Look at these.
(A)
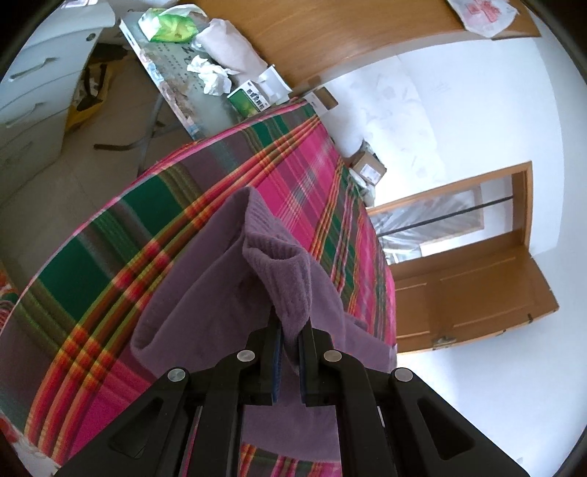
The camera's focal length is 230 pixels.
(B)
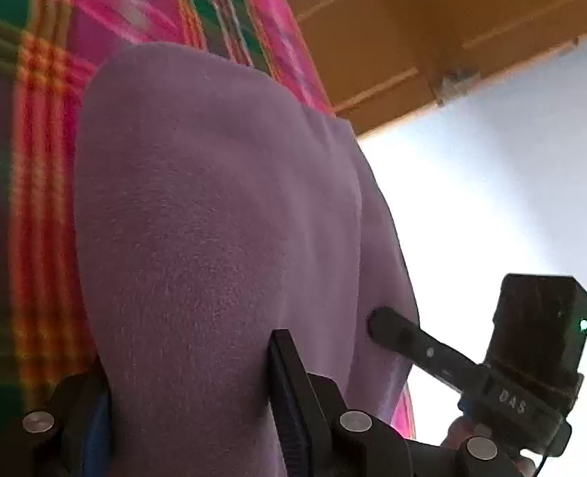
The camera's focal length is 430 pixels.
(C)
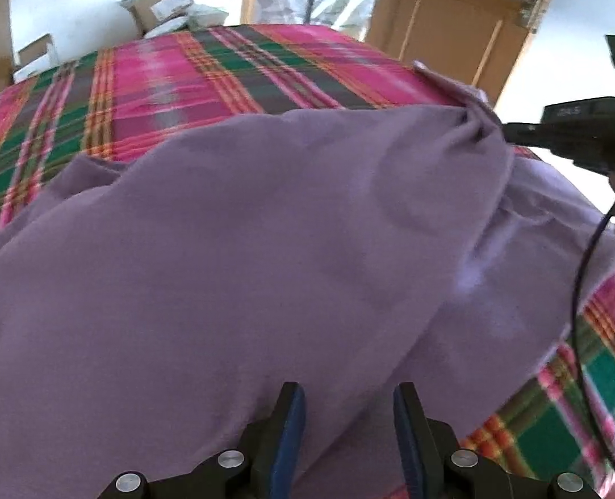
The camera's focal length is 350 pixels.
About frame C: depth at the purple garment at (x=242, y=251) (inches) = 6.4
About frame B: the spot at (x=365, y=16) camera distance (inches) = 59.8
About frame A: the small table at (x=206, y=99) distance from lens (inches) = 14.6
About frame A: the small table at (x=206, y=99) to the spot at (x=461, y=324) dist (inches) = 74.1
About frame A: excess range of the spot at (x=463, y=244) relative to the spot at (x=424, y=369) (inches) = 21.2
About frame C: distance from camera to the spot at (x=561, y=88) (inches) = 40.0
